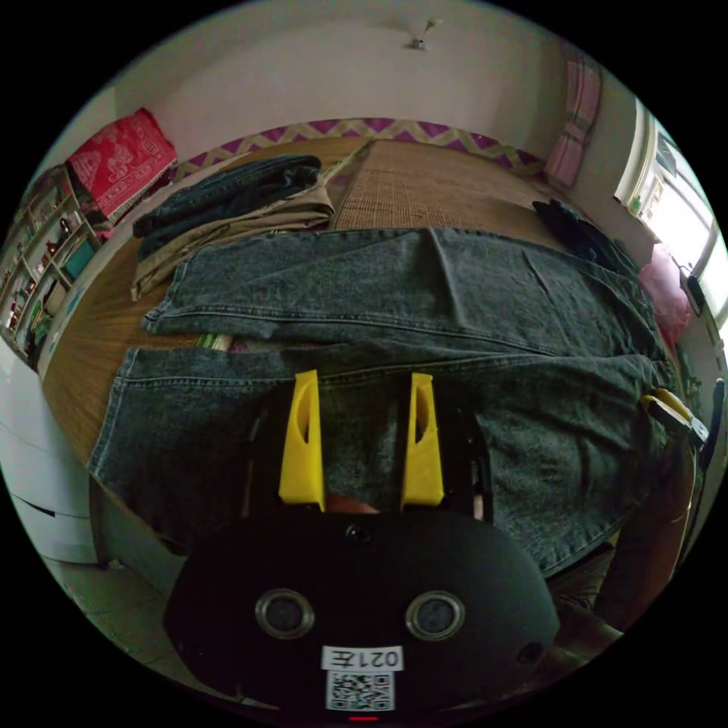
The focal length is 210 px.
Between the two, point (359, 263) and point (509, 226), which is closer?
point (359, 263)

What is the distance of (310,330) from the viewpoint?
247 mm

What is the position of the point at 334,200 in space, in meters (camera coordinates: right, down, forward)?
(-0.087, -0.420, 0.423)

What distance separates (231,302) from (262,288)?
0.150 feet

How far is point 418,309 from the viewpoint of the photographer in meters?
0.267

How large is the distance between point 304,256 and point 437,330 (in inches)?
9.15

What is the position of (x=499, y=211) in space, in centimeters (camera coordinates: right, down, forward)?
(40.1, -49.3, 47.3)

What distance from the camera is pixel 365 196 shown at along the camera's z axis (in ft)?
1.436

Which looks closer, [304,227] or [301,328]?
[301,328]

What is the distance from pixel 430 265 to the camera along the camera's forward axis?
0.299 metres

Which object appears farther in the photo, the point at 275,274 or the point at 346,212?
the point at 346,212

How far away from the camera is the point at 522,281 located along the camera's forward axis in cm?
30.8

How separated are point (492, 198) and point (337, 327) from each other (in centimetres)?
78.3

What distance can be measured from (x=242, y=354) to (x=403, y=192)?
0.584m

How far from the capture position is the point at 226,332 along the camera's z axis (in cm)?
23.7

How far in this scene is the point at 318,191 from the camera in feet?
1.179

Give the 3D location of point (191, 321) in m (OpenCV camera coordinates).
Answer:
(-0.243, -0.068, 0.227)

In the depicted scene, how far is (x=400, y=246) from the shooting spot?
312mm

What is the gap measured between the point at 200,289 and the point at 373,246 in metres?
0.290

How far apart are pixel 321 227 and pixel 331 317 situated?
0.250 m

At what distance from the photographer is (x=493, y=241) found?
13.65 inches
